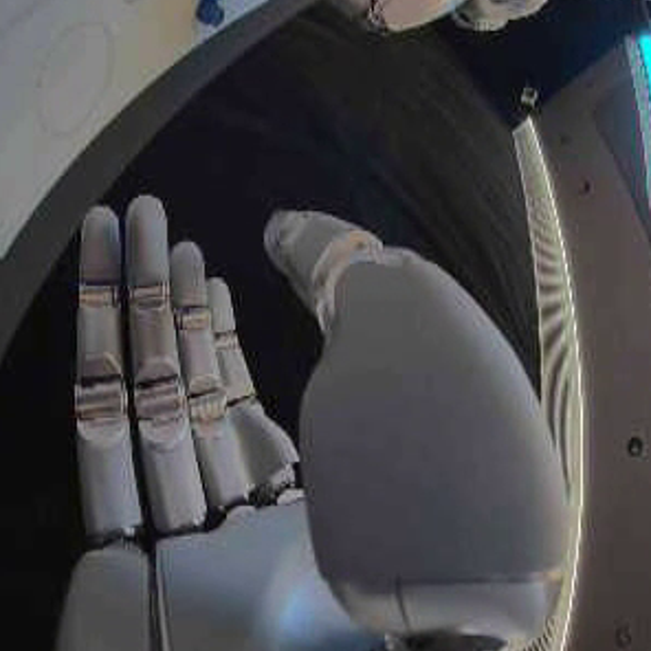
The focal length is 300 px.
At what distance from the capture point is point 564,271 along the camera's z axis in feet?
6.376

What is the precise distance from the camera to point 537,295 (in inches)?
81.43

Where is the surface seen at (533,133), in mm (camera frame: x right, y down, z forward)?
(2317, -1693, 2568)

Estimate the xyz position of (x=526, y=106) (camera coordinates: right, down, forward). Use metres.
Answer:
(2.295, -1.965, 2.571)

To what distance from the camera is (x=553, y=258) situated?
6.752ft

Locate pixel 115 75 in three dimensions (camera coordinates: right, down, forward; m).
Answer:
(-0.151, -0.148, 0.153)

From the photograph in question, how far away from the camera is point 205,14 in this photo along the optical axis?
0.644 feet

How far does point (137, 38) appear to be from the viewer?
0.149 metres

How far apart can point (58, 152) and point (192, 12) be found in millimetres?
153

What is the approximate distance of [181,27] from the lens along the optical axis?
189mm

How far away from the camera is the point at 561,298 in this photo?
6.215ft

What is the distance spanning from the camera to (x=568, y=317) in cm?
180.5

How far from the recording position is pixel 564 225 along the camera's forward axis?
204.4cm
